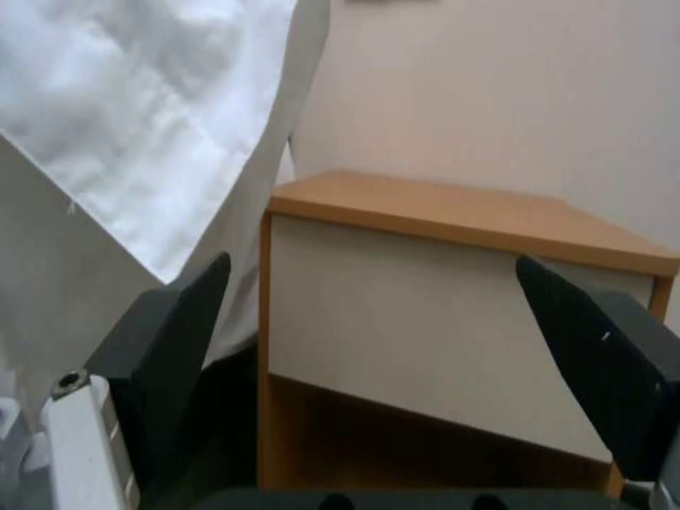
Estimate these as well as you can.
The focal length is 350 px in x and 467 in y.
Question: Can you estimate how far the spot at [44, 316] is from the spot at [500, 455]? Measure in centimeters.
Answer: 70.7 centimeters

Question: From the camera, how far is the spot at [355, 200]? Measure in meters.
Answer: 0.368 meters

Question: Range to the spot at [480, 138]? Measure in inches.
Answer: 23.9 inches

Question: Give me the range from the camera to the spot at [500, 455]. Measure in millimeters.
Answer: 648 millimeters

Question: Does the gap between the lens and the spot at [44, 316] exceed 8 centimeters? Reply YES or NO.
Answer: YES

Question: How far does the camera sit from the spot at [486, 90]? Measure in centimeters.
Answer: 59.1 centimeters

